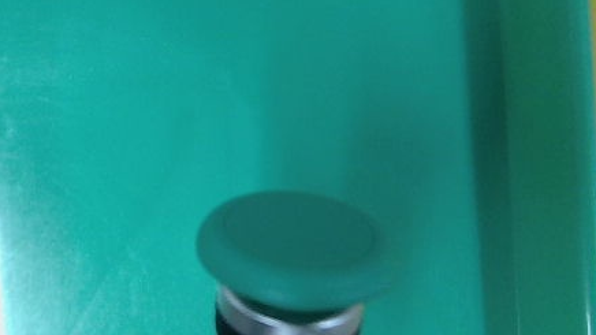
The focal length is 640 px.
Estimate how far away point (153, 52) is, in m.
0.236
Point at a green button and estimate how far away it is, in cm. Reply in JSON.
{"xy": [293, 250], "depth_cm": 13.3}
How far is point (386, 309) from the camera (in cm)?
23.9
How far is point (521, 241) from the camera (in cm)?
23.5
